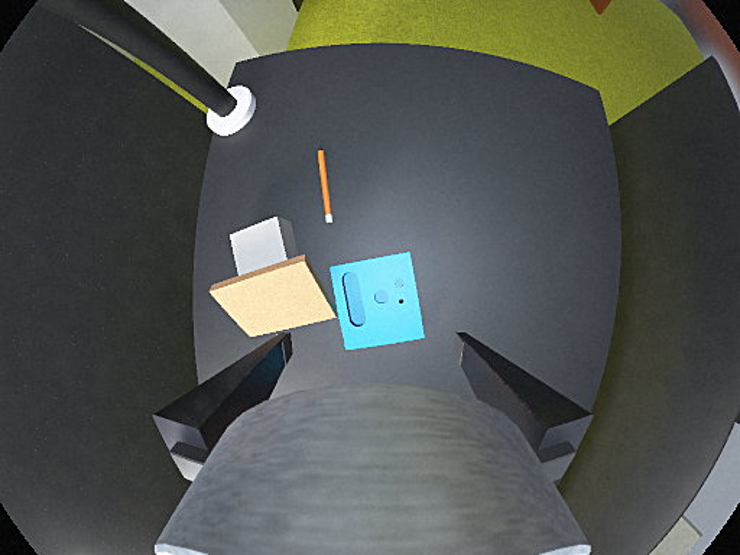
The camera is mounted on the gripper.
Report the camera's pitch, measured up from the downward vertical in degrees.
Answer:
Approximately 6°.
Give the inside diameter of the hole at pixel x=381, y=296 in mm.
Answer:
Approximately 17mm.
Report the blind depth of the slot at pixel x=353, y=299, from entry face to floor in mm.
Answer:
Approximately 13mm.
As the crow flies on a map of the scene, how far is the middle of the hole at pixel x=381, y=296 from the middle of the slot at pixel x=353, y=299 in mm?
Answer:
Approximately 33mm.
